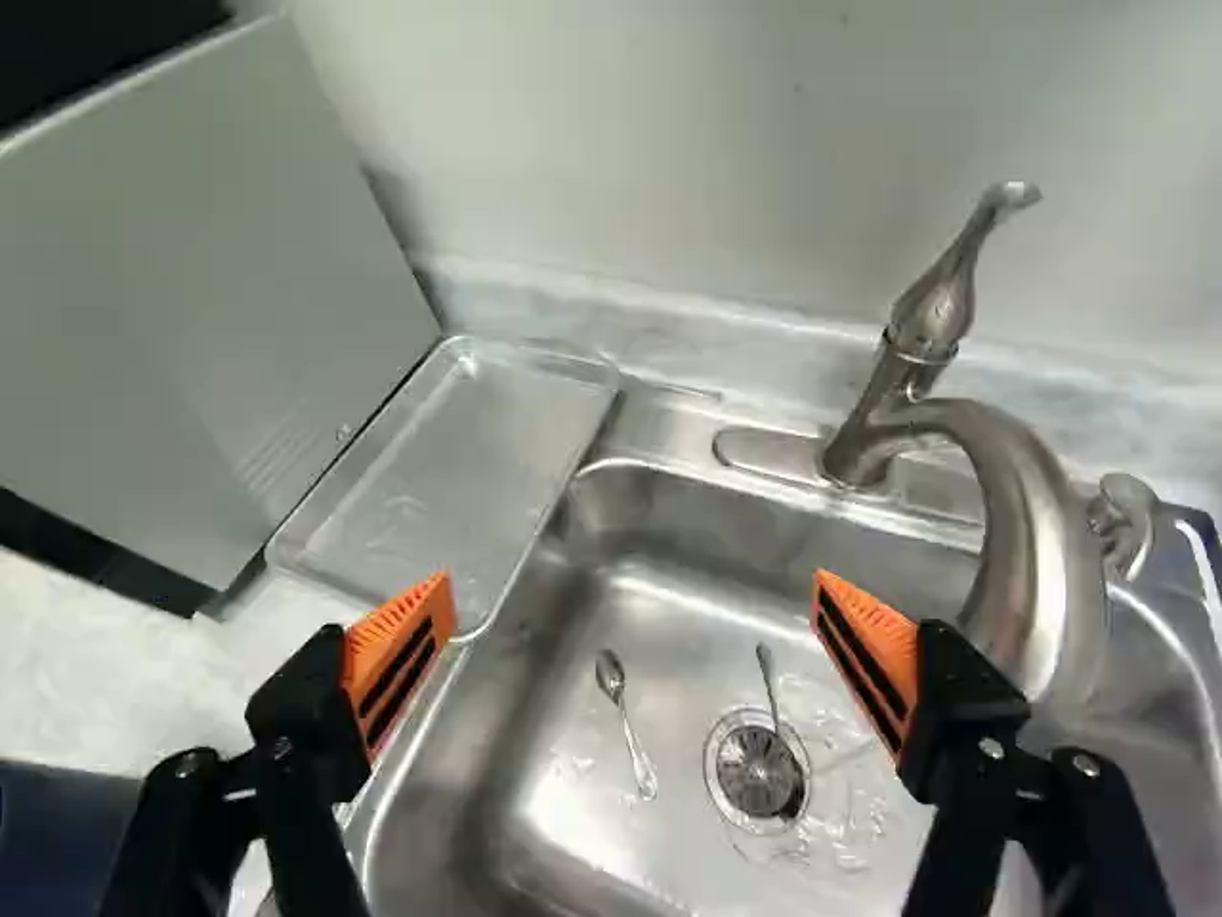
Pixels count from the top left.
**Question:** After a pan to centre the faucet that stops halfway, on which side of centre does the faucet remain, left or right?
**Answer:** Right

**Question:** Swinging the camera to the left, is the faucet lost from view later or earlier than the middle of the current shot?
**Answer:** Earlier

